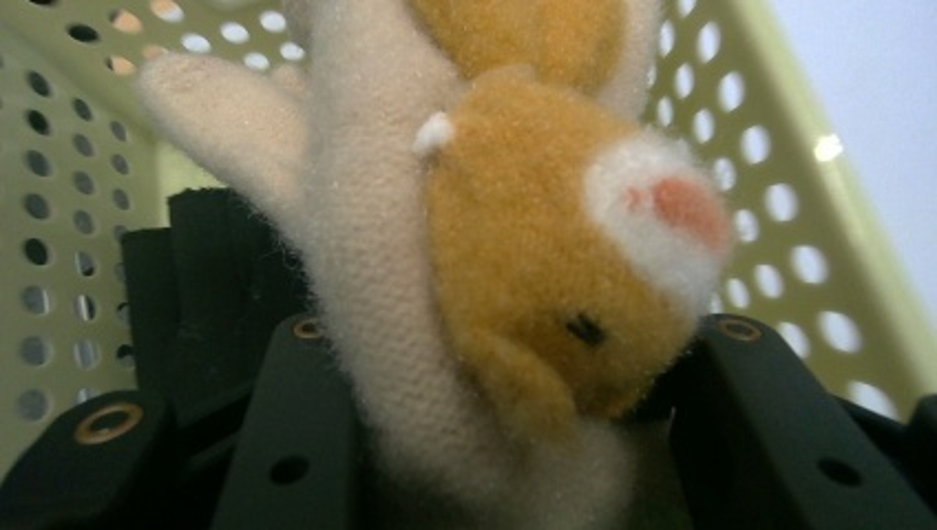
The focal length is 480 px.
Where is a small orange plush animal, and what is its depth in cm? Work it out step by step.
Location: (580, 239)
Endpoints: (431, 243), (718, 203)
Span in pixels = √((718 - 431)² + (243 - 203)²) = 290 px
True span ≈ 4.0 cm
Depth = focal length · true span / span in pixels = 480 · 4.0 / 290 = 6.6 cm
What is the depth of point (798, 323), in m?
0.111
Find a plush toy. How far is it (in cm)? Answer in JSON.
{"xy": [301, 135], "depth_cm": 8.1}
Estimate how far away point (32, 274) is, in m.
0.139
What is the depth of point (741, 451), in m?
0.060
